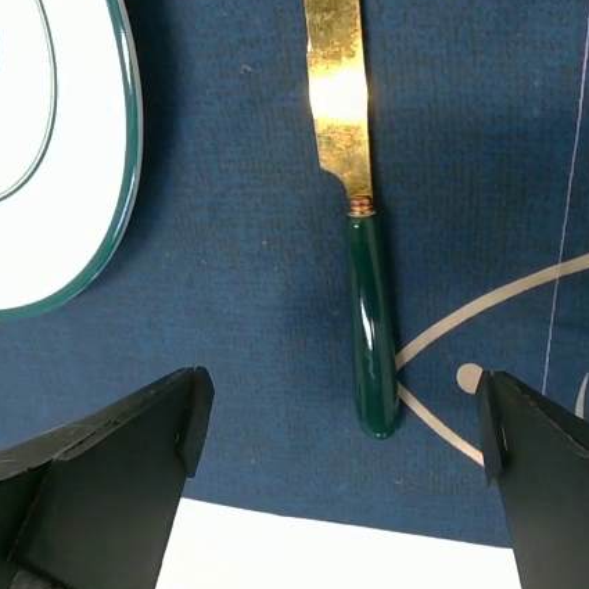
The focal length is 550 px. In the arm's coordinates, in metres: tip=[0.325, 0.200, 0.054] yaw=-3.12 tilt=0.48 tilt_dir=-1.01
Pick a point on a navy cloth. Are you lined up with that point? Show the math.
Navy cloth: at (226, 279)
Going straight down, the gripper lands at: (369, 333)
Offset right in the picture ~ -0.051 m
Offset up in the picture ~ 0.012 m
Picture right, in the arm's axes = (cos(yaw), sin(yaw)) = (cos(-3.12), sin(-3.12)) = (-1.000, -0.022)
Picture up, in the arm's axes = (-sin(yaw), cos(yaw)) = (0.022, -1.000)
Move = offset right * picture right + offset up * picture up = -0.051 * (-1.000, -0.022) + 0.012 * (0.022, -1.000) = (0.051, -0.011) m
Goal = tip + move = (0.325, 0.200) + (0.051, -0.011) = (0.376, 0.189) m
Length of the move = sqrt(0.051**2 + (-0.011)**2) = 0.052 m
Lined up (within 0.02 m)? 0.052 >= 0.02, so no
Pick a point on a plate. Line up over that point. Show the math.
Plate: at (25, 92)
Going straight down, the gripper lands at: (369, 333)
Offset right in the picture ~ -0.110 m
Offset up in the picture ~ 0.070 m
Picture right, in the arm's axes = (cos(yaw), sin(yaw)) = (cos(-3.12), sin(-3.12)) = (-1.000, -0.022)
Picture up, in the arm's axes = (-sin(yaw), cos(yaw)) = (0.022, -1.000)
Move = offset right * picture right + offset up * picture up = -0.110 * (-1.000, -0.022) + 0.070 * (0.022, -1.000) = (0.112, -0.068) m
Goal = tip + move = (0.325, 0.200) + (0.112, -0.068) = (0.437, 0.132) m
Length of the move = sqrt(0.112**2 + (-0.068)**2) = 0.131 m
Lined up already (within 0.02 m)? 0.131 >= 0.02, so no
